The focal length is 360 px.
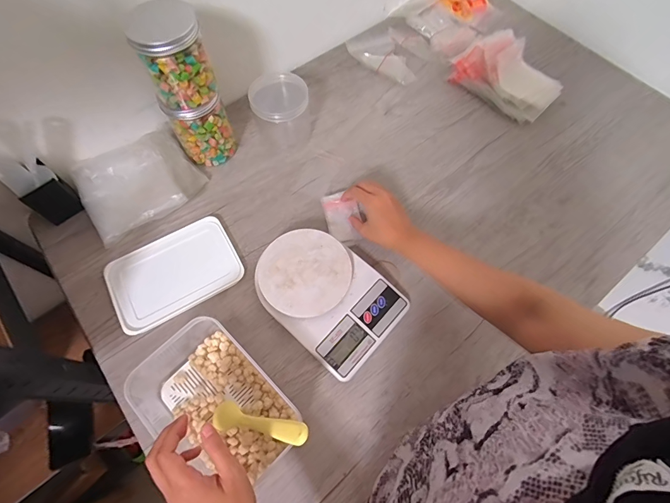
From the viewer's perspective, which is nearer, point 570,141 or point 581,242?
point 581,242

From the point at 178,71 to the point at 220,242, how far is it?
245 millimetres

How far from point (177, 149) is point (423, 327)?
50.1cm

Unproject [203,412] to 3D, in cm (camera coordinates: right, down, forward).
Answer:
(-16.8, 20.6, 45.6)

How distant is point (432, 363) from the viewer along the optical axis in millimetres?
503

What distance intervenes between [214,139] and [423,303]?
1.402 feet

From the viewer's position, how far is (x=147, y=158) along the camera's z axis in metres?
0.59

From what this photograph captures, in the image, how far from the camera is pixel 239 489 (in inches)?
12.91

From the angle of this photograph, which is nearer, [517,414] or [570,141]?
[517,414]

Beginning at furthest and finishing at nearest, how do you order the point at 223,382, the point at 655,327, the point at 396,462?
the point at 655,327
the point at 223,382
the point at 396,462

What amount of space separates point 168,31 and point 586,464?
58.4 centimetres

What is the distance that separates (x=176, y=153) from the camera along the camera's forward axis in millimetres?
613

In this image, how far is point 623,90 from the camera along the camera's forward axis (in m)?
0.77

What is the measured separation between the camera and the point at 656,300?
3.300 feet

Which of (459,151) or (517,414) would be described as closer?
(517,414)

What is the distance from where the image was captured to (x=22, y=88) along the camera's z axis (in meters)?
0.55

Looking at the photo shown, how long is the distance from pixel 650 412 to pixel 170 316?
0.54 m

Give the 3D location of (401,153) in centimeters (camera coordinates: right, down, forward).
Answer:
(12.2, -18.0, 65.8)

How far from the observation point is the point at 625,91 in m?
0.77

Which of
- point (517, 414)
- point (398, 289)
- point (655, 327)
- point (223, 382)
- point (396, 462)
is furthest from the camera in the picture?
point (655, 327)

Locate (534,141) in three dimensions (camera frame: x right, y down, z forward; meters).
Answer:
(0.359, -0.197, 0.645)

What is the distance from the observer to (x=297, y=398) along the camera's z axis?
18.96 inches

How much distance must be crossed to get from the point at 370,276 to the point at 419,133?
1.029ft
